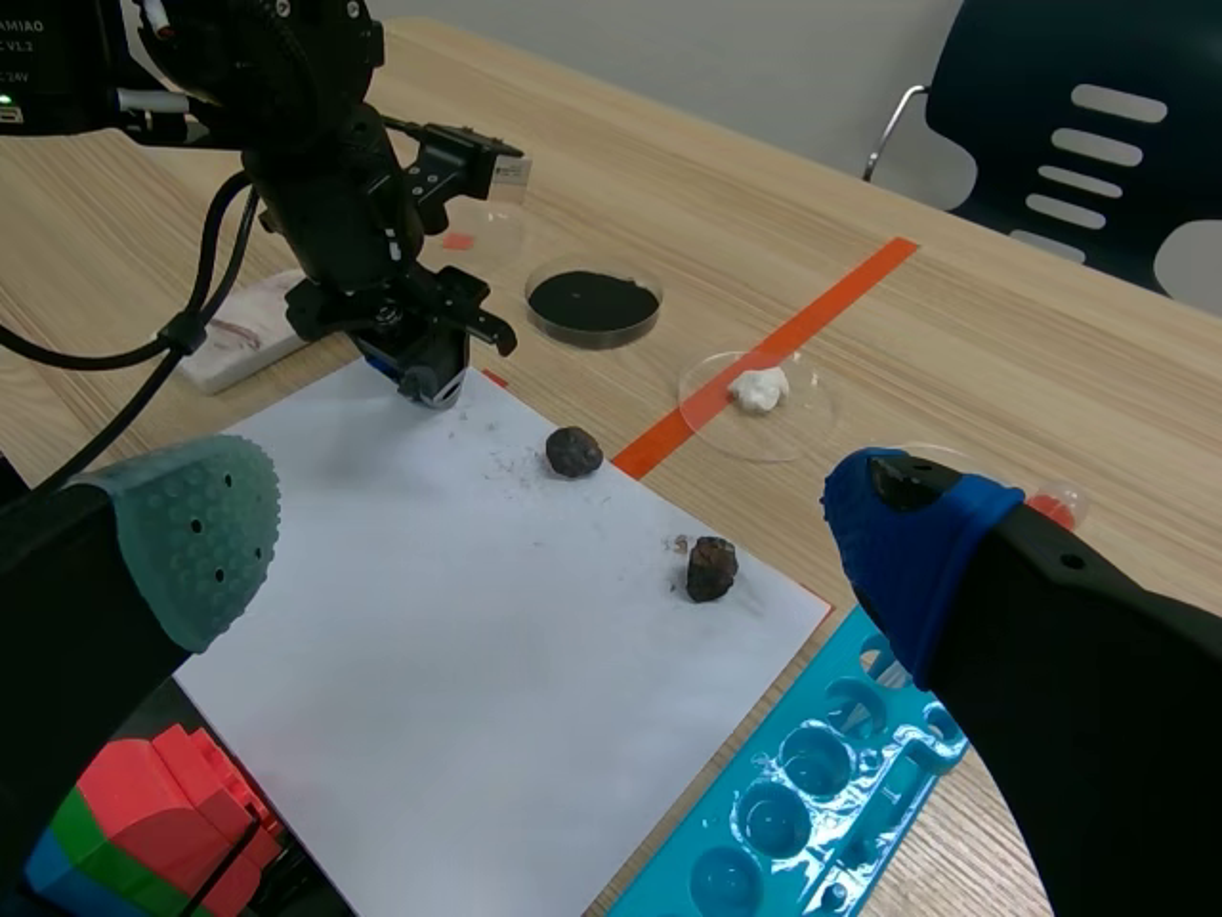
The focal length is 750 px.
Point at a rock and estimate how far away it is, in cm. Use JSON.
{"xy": [711, 562], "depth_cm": 33.6}
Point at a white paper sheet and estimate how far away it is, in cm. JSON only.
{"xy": [472, 688], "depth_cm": 31.0}
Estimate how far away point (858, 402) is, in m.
0.444
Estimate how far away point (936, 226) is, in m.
0.590
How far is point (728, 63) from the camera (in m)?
1.233
